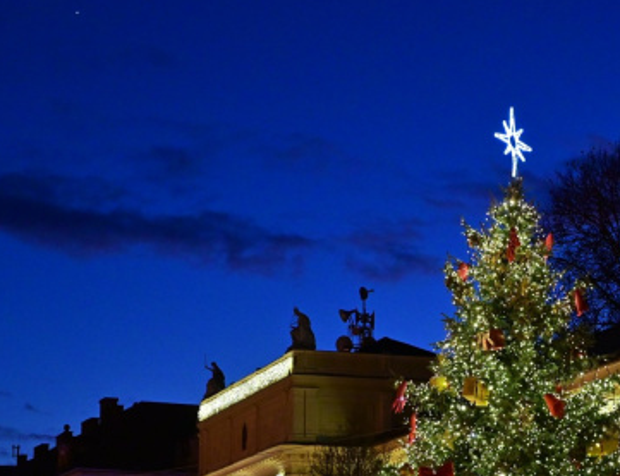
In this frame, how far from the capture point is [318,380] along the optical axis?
198 ft

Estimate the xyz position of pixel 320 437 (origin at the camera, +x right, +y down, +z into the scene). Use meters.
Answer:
(0.35, 6.89, 59.46)

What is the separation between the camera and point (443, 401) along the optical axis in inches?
1055

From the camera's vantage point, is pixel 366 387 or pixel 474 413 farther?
pixel 366 387

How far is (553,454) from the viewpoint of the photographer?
84.4 ft

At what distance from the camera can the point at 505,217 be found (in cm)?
2713

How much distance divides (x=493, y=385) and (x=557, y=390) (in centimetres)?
104

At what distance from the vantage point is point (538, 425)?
26.1m

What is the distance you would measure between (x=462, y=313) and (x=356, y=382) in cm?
3407

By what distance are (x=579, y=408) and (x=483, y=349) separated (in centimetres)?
171

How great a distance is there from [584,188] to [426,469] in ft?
91.6

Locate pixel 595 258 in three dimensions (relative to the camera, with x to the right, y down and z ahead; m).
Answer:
(8.55, 0.62, 51.52)

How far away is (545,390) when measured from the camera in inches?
1031

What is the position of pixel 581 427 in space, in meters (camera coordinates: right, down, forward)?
(4.12, 2.87, 26.05)

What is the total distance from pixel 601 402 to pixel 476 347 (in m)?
2.09

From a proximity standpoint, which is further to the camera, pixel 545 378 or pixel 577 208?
pixel 577 208

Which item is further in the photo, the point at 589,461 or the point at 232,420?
the point at 232,420

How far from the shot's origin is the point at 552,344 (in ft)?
87.7

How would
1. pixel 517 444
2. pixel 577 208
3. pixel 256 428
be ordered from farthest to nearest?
1. pixel 256 428
2. pixel 577 208
3. pixel 517 444

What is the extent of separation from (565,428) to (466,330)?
2.19 meters

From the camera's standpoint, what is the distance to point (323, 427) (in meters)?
59.7

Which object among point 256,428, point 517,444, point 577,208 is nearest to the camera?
point 517,444

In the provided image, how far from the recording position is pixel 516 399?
85.7ft
